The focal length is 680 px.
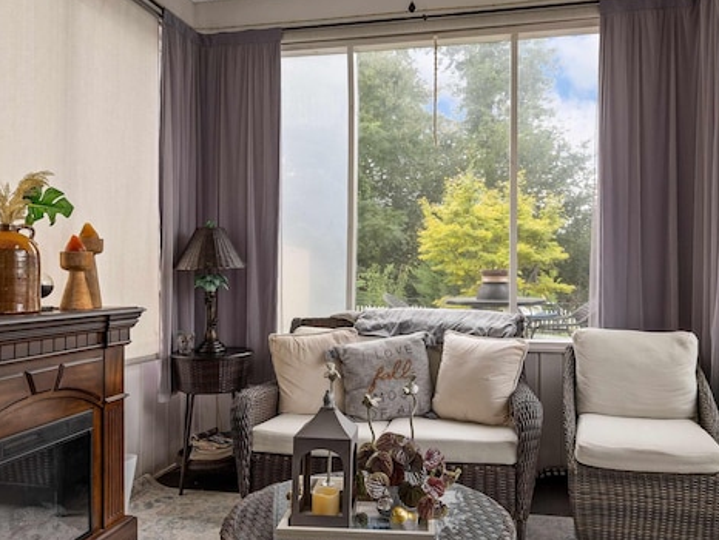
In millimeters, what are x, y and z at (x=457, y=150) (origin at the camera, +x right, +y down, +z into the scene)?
(577, -708, 4038)

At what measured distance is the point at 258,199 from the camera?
4.14 m

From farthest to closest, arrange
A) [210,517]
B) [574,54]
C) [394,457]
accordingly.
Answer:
[574,54], [210,517], [394,457]

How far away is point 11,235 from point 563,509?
2.76 meters

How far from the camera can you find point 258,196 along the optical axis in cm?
414

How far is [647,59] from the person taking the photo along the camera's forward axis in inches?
144

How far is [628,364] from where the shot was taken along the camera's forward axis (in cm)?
329

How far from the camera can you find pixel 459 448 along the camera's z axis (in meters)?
2.93

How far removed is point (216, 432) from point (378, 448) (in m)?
2.15

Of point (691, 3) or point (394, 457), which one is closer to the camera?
point (394, 457)

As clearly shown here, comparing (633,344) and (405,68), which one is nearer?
(633,344)

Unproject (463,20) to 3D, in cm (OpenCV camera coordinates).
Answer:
(60, -144, 393)

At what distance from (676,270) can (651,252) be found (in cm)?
15

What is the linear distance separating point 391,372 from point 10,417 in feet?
5.58

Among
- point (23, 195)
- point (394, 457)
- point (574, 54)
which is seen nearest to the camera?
point (394, 457)

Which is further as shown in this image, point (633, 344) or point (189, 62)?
point (189, 62)

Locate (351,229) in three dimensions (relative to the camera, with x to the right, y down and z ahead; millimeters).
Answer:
(-54, -252, 4190)

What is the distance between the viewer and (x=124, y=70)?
3.51m

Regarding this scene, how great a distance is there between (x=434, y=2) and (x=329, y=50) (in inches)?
27.4

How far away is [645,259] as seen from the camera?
3648 millimetres

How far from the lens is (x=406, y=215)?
162 inches

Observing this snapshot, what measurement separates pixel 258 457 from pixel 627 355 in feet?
5.91

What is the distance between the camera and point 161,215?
384cm
